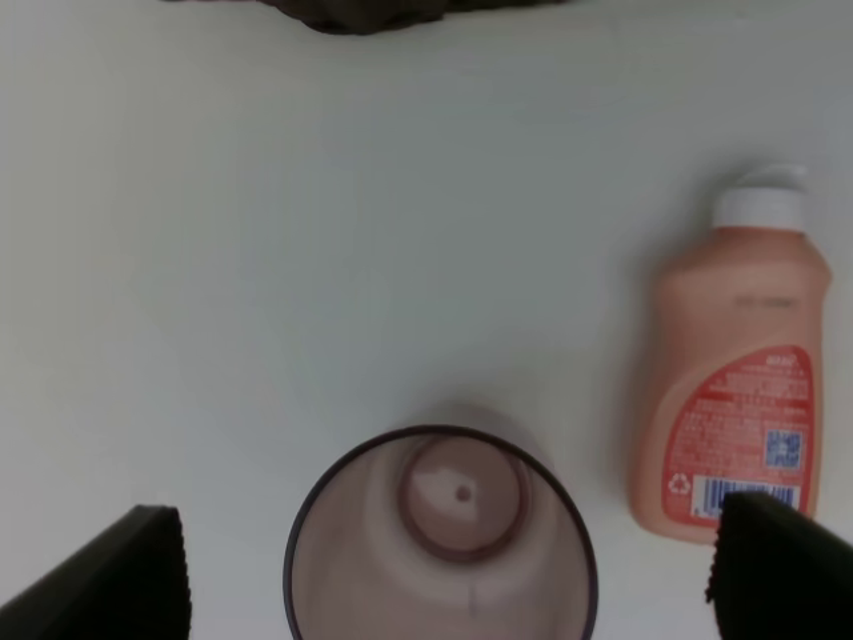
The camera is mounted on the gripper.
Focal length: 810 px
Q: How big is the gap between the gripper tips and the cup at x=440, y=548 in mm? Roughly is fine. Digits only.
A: 161
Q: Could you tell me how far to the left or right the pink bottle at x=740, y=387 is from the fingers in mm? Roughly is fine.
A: 87 right
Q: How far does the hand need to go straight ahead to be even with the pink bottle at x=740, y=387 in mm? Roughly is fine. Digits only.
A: 108
